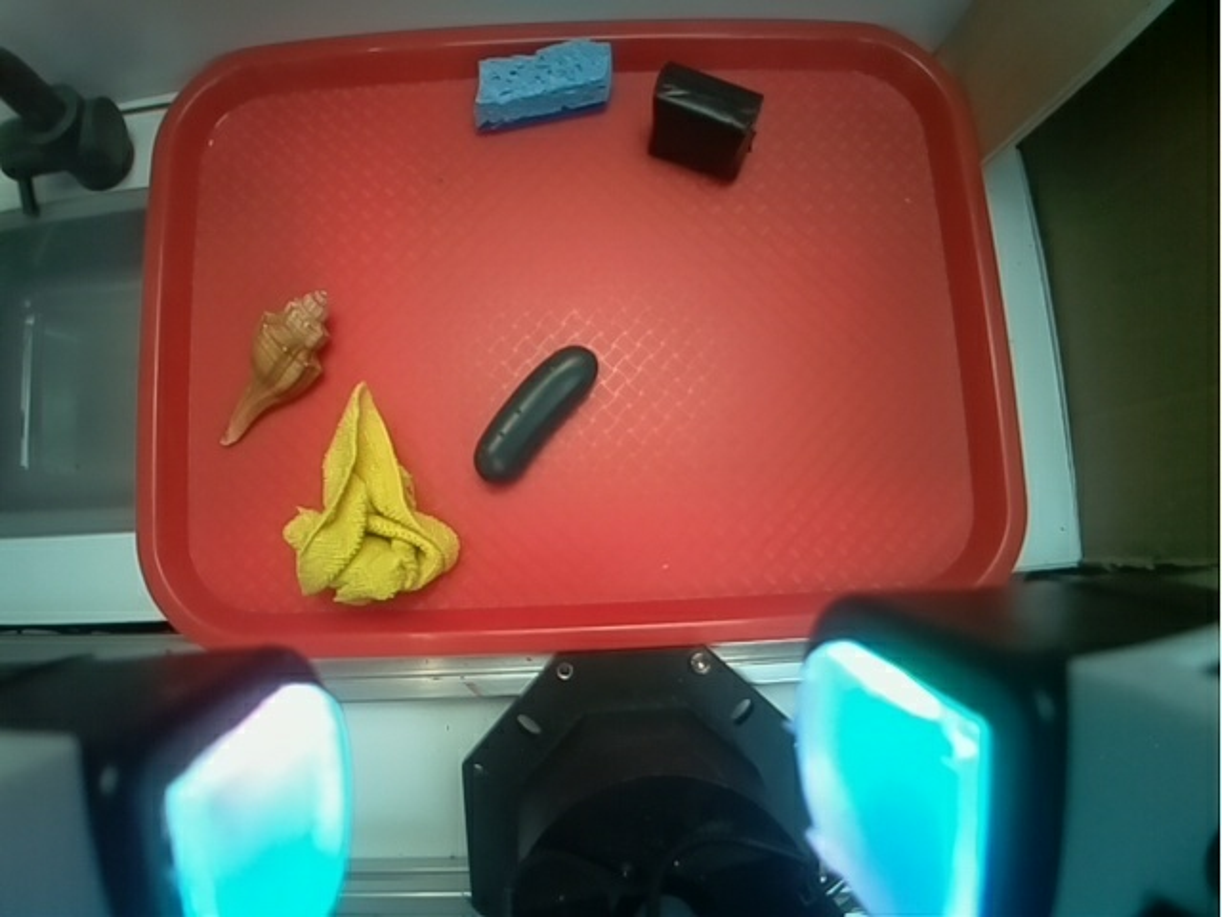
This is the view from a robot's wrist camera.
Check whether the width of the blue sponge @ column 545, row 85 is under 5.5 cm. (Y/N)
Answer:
Y
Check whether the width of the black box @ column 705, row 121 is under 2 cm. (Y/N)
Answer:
N
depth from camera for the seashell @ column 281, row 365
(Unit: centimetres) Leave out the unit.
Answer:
28.0
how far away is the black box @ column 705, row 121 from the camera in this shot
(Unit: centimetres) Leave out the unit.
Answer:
26.9
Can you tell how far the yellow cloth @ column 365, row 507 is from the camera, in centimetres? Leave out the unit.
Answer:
26.4
